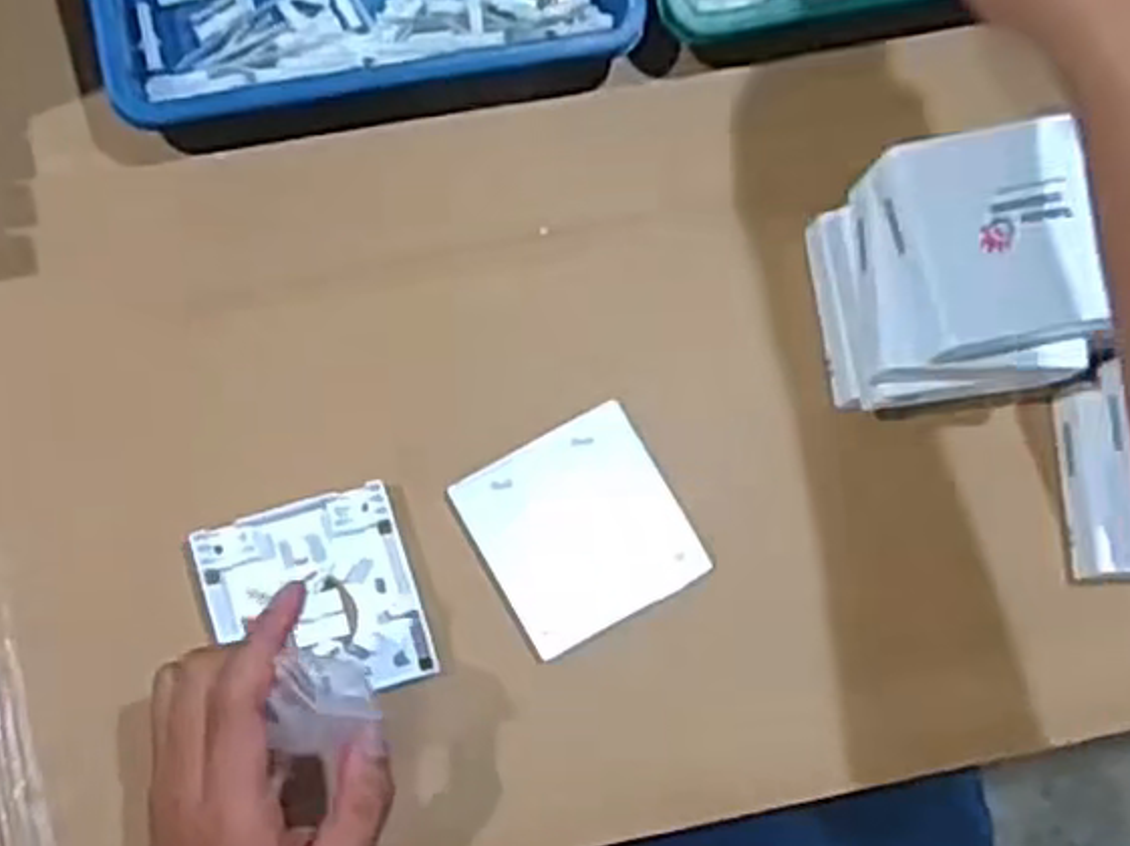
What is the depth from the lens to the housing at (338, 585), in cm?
55.1
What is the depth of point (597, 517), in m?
0.559
